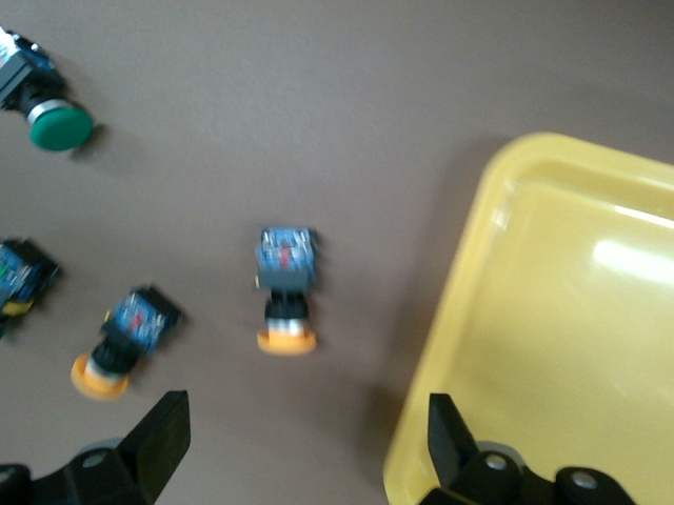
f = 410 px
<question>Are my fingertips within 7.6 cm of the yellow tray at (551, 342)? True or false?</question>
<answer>False</answer>
